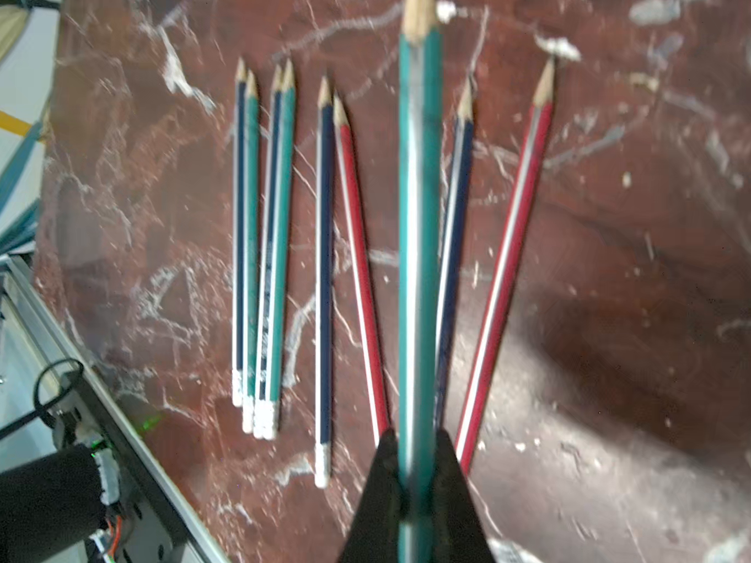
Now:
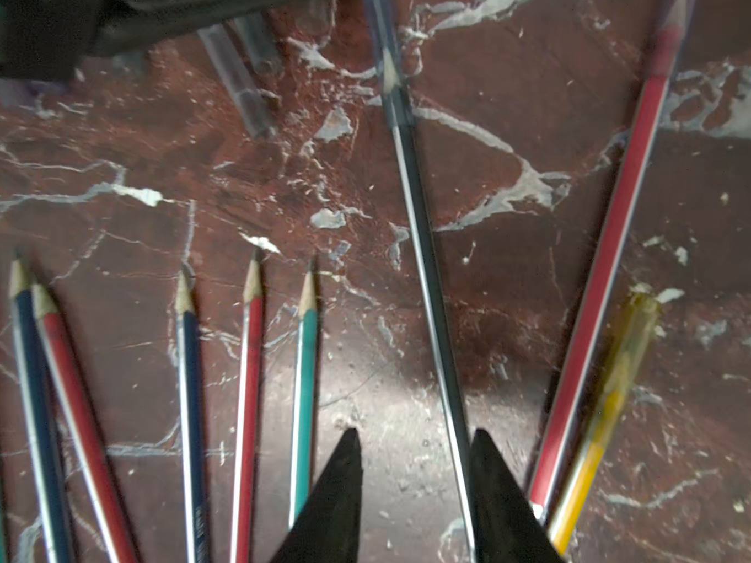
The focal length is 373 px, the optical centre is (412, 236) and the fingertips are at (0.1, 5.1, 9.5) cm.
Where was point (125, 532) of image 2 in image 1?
[374, 334]
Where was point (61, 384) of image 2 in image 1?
[345, 188]
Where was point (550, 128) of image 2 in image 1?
out of view
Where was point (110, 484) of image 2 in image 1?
[369, 286]
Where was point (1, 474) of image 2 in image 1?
[289, 262]
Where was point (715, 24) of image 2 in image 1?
out of view
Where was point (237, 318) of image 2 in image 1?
[516, 133]
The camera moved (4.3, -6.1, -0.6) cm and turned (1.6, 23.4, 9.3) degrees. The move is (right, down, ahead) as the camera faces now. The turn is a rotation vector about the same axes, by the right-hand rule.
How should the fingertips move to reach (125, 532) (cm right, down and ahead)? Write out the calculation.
In image 1: (374, 334)
Lens distortion: small
With the camera's turn undone = (374, 334) rotated by (-1.6, -23.4, -9.3) degrees = (224, 378)
Shift in y = 378 - 532 = -154 px
Pixels from centre = 378 - 236 = 142 px
Depth = (focal length * move down - pixels from centre * move ahead) / shift = (373 * (-6.1) - 142 * (-0.6)) / (-154) = (-2275.3 - (-85.2)) / (-154) = -2190.1 / (-154) = 14.2 cm
Right of the camera ~ -11.0 cm
Down from the camera ~ 10.6 cm
Offset = (right, down, depth) - fingertips = (-11.0, 10.6, 14.2) - (0.1, 5.1, 9.5) = (-11.1, 5.5, 4.7) cm
Between the fingers? no
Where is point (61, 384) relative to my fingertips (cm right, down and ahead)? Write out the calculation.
In image 1: (345, 188)
Lens distortion: small
With the camera's turn undone = (345, 188) rotated by (-1.6, -23.4, -9.3) degrees = (158, 218)
Shift in y = 218 - 384 = -166 px
Pixels from centre = 218 - 236 = -18 px
Depth = (focal length * move down - pixels from centre * move ahead) / shift = (373 * (-6.1) - (-18) * (-0.6)) / (-166) = (-2275.3 - 10.8) / (-166) = -2286.1 / (-166) = 13.8 cm
Right of the camera ~ -13.1 cm
Down from the camera ~ 5.1 cm
Offset = (right, down, depth) - fingertips = (-13.1, 5.1, 13.8) - (0.1, 5.1, 9.5) = (-13.2, 0.0, 4.3) cm
Between the fingers? no
